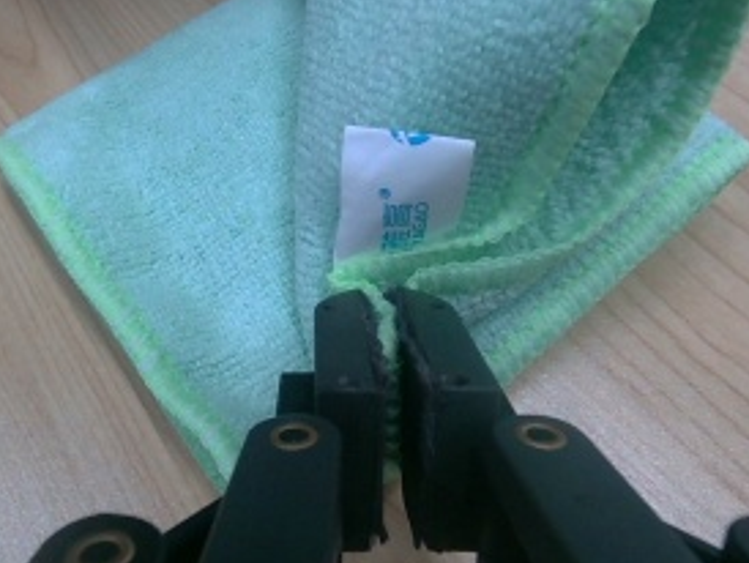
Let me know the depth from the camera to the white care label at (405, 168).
9.4 cm
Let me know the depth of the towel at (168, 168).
14.0 cm
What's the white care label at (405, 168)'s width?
2.0 cm
